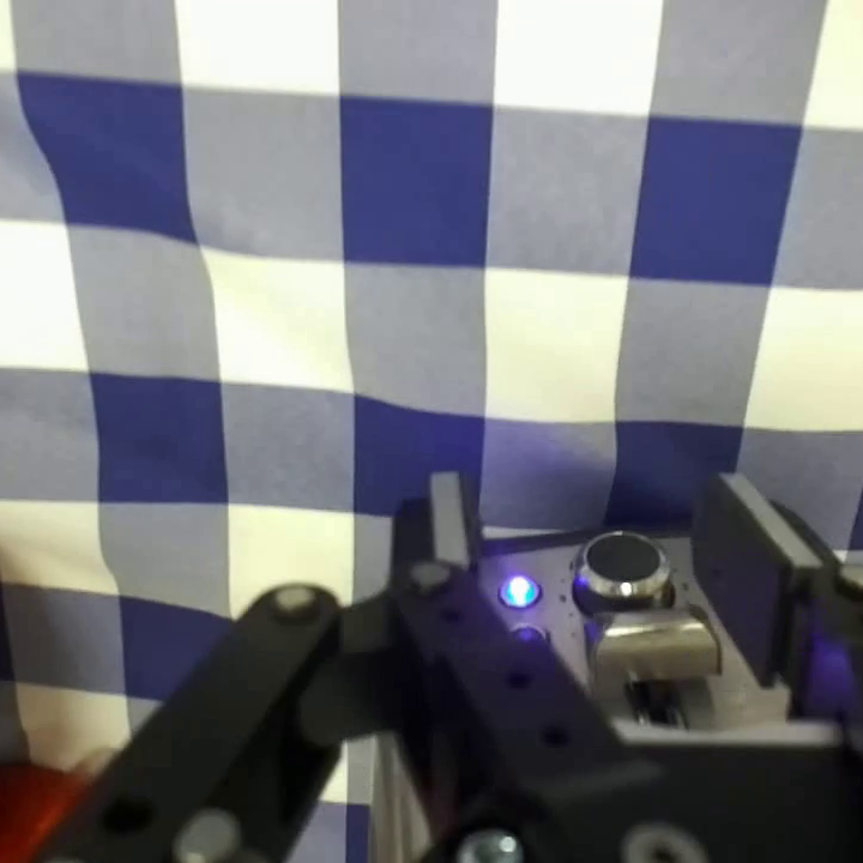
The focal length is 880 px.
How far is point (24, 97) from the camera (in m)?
0.23
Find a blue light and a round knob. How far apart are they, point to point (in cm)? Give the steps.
Blue light: pixel (519, 591), depth ≈ 24.1 cm
Round knob: pixel (620, 561), depth ≈ 23.0 cm
Difference in the image plane ≈ 2.7 cm
Depth difference = 24.1 − 23.0 = 1.1 cm
Total distance = √(difference in the image plane² + depth difference²) = √(2.7² + 1.1²) = 2.9 cm
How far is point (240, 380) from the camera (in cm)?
26.4
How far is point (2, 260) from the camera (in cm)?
25.0
